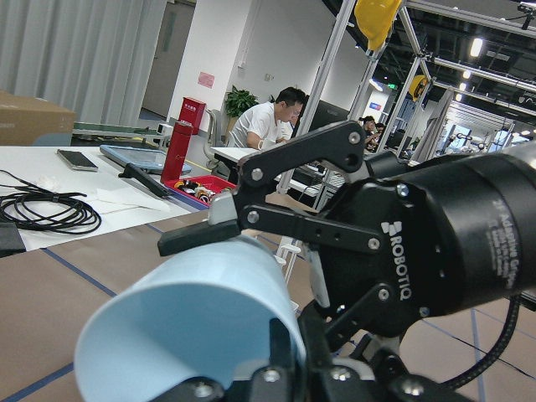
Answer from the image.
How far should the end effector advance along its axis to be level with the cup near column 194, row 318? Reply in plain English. The cup near column 194, row 318: 0.025 meters.
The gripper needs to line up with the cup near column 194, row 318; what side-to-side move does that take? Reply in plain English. Approximately 0.049 meters left.
